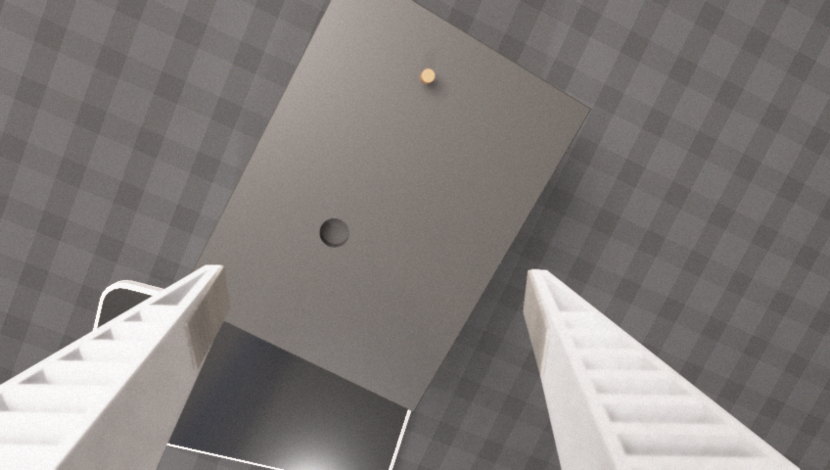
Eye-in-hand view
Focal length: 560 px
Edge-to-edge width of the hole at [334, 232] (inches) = 0.4 inches
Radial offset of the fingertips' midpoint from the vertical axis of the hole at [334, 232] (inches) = 0.5 inches
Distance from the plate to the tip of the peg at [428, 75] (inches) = 0.3 inches
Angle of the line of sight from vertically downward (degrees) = 11 degrees
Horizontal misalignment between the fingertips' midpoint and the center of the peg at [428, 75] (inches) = 2.2 inches
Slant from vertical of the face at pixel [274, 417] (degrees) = 90 degrees
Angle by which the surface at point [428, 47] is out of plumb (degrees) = 90 degrees
